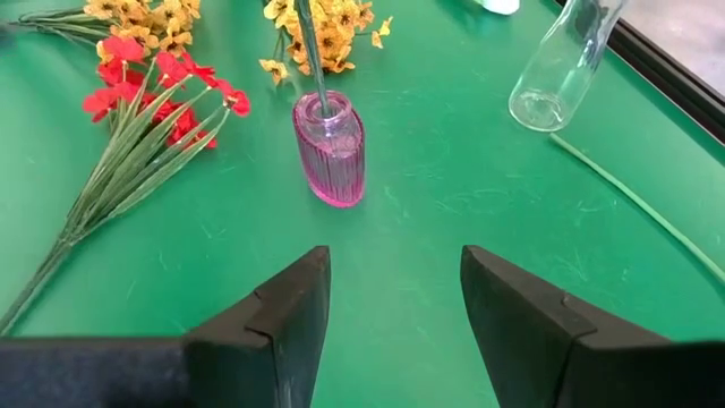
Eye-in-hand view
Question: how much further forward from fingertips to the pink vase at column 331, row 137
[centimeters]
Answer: 14.9

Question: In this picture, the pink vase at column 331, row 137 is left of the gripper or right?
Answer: left

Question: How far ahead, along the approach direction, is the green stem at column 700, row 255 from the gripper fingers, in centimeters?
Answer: 14.9

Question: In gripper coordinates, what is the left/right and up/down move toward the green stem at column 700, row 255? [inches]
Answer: right by 9.7 / down by 3.1

